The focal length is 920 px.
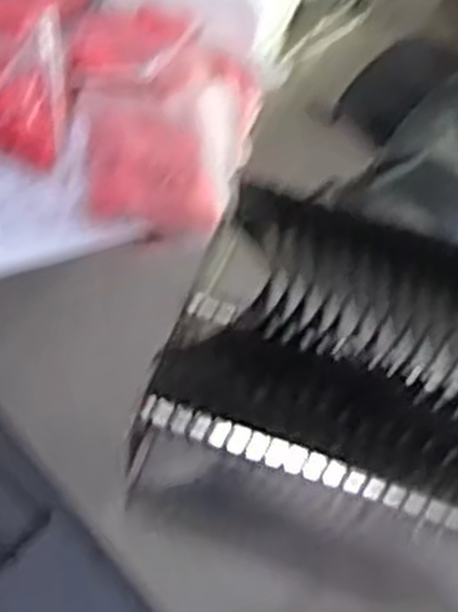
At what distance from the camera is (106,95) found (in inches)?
29.98

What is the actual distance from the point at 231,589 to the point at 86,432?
0.502 feet

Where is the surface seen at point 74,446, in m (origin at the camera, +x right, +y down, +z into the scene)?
(-0.114, 0.101, 0.697)

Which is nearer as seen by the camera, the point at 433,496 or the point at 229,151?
the point at 433,496

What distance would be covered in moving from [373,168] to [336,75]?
12.0 centimetres

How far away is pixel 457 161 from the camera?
771 millimetres

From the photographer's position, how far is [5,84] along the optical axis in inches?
28.88

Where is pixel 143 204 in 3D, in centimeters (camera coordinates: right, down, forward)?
(-6.9, -8.3, 74.0)

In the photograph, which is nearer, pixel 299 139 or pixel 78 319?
pixel 78 319

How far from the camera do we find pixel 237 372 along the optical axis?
1.862 ft

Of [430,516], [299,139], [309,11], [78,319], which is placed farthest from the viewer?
[309,11]

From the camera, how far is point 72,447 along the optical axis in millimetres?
696

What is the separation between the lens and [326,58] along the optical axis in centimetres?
88.2

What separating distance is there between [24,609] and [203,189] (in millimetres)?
860

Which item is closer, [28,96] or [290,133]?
[28,96]

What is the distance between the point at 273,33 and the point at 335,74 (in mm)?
72

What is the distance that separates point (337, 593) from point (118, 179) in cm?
35.0

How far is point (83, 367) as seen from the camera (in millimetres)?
715

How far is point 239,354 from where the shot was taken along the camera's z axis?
0.56 metres

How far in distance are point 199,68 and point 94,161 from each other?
0.14 m

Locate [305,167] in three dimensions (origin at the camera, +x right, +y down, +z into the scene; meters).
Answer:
(0.068, -0.123, 0.809)

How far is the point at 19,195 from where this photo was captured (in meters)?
0.75

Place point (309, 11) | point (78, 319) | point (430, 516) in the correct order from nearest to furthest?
point (430, 516) → point (78, 319) → point (309, 11)
